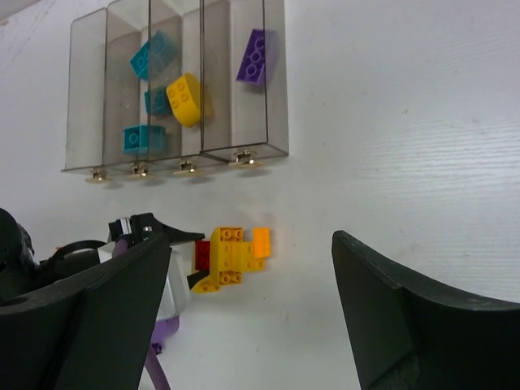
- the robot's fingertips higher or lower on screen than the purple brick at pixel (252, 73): Lower.
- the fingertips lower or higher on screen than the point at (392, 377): Higher.
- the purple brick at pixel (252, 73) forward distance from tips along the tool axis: 0.275 m.
